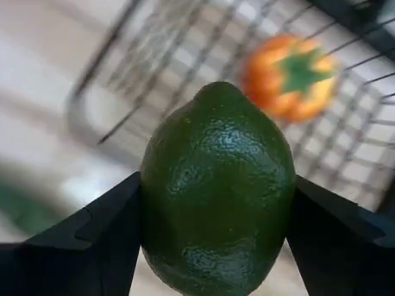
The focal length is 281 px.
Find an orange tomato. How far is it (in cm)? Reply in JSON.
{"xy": [289, 77], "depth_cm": 23.2}
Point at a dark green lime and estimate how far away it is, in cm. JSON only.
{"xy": [217, 188], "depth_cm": 8.2}
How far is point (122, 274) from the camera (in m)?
0.076
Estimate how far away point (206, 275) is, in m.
0.085
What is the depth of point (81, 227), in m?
0.064
